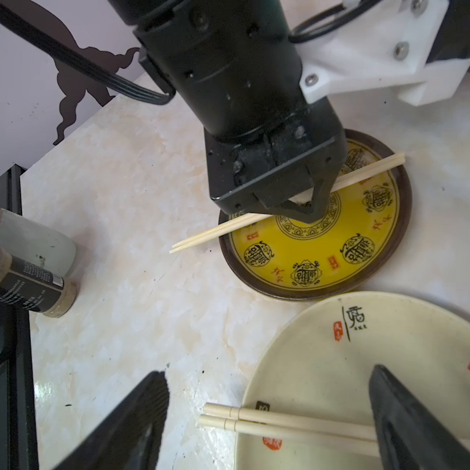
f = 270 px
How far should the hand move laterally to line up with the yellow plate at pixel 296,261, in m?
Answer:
Right: 0.021 m.
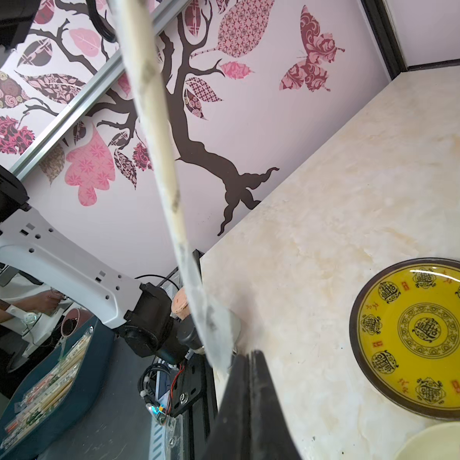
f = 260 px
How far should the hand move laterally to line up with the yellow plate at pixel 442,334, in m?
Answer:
Right: 0.187 m.
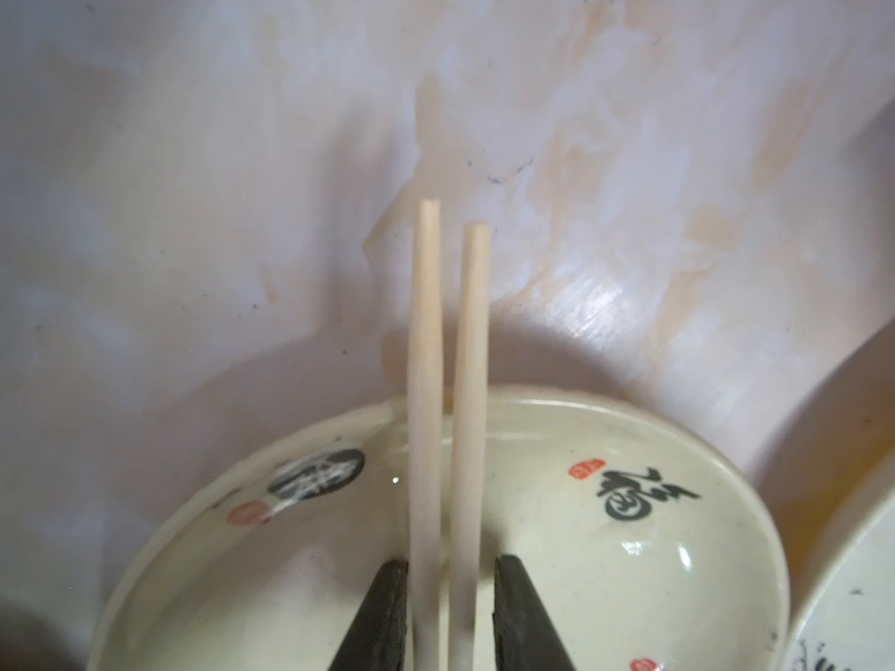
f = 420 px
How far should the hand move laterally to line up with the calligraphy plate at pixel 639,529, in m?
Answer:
Right: 0.045 m.
